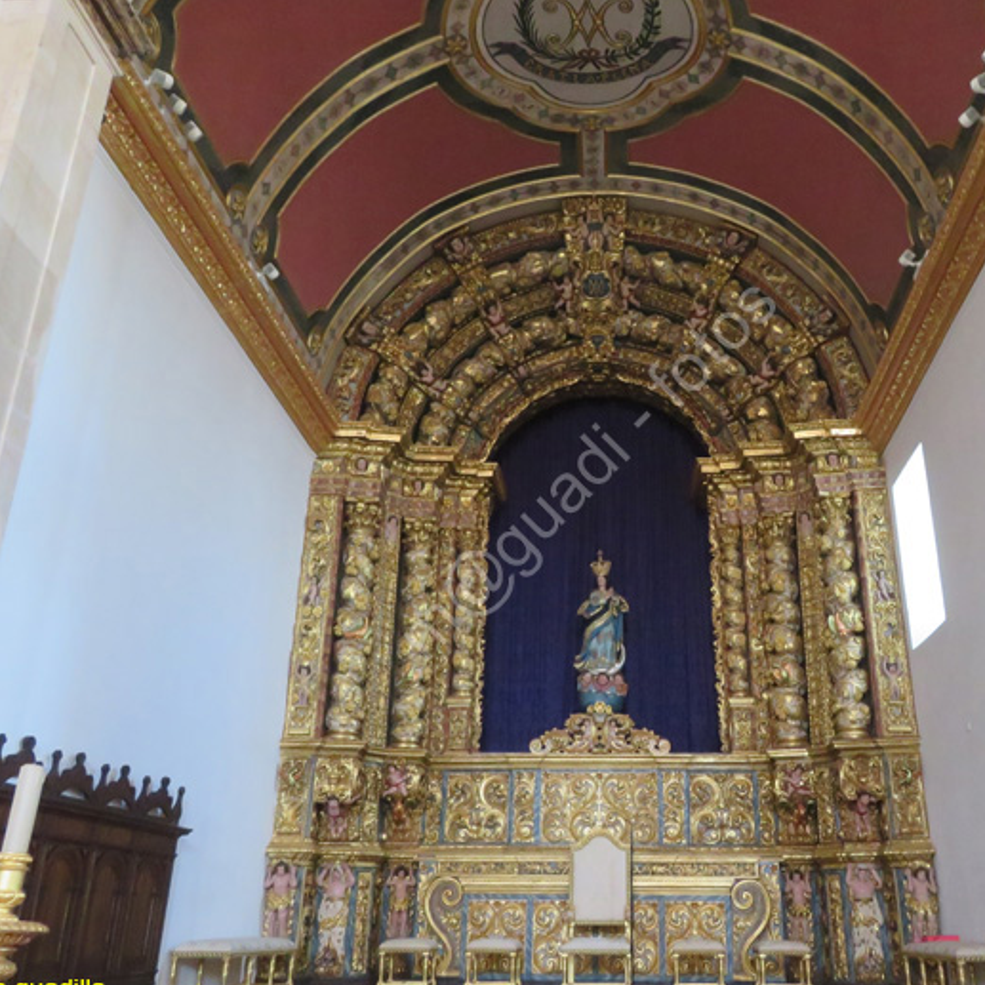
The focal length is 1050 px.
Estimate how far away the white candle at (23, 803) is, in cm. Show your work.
Opposite edges: (34, 762), (13, 854)
Real size ≈ 28.7 cm
Apparent size = √((34 − 13)² + (854 − 762)²) = 94 px
Distance from the camera = focal length × real size ÷ apparent size = 1050 × 28.7 ÷ 94 = 320.6 cm
